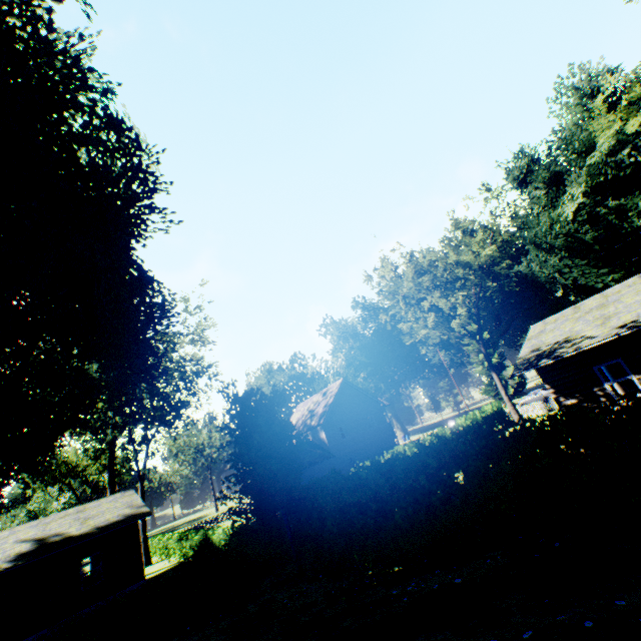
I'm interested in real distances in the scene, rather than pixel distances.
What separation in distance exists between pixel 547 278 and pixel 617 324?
159 ft

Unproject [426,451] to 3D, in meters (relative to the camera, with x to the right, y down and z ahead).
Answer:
(3.65, 4.51, 11.07)

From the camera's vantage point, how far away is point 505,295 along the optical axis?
5559 cm

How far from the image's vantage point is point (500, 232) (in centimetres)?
3073

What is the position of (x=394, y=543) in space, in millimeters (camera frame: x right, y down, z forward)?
(2570, 7779, 11188)

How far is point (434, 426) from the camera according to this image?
79375 mm

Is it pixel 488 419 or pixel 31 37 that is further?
pixel 488 419

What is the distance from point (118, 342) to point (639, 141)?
59.7 meters

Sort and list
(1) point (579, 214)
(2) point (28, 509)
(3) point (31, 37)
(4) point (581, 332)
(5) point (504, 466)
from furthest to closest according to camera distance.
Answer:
(2) point (28, 509) > (1) point (579, 214) > (4) point (581, 332) > (3) point (31, 37) > (5) point (504, 466)

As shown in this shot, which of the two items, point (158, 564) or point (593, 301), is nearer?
point (593, 301)

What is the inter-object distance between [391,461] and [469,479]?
3.44 metres

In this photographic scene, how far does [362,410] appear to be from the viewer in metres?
40.2

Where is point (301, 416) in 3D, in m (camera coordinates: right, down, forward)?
(-2.48, 12.78, 42.81)

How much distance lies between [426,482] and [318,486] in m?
6.85

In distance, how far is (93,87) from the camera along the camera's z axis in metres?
10.3

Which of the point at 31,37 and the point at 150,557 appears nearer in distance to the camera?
the point at 31,37

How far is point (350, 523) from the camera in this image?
12109 mm

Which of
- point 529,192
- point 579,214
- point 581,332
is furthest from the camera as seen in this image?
point 529,192

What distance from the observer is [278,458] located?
47.3 ft

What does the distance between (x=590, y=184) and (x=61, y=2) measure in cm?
5417

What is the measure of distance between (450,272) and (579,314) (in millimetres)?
17026

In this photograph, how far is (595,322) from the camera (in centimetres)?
1454

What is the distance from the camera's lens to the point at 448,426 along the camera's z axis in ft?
93.0
